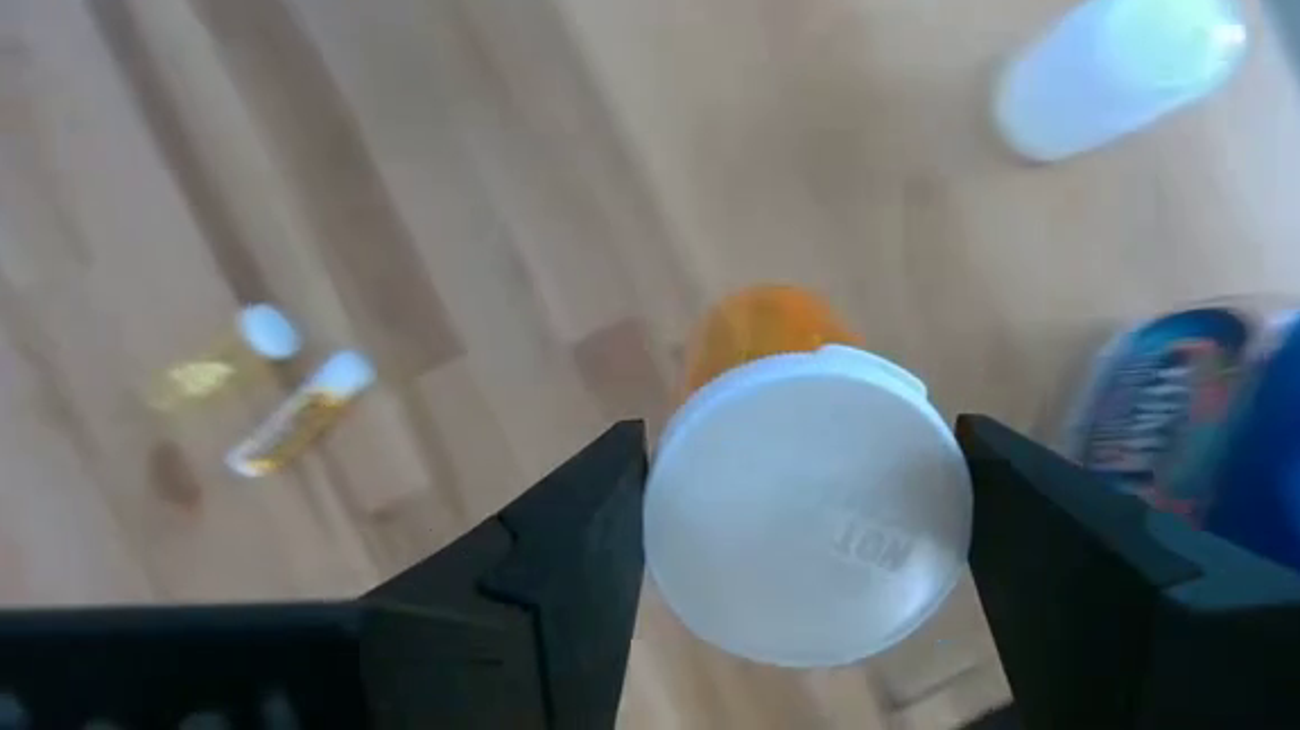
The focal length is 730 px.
Width across the white bottle at (1145, 48), please.
3.2 centimetres

How far away does the white bottle at (1145, 48) sit from the point where this was shot?
15.9 centimetres

Give an estimate of the overall length of the white bottle at (1145, 48).
6.3 centimetres

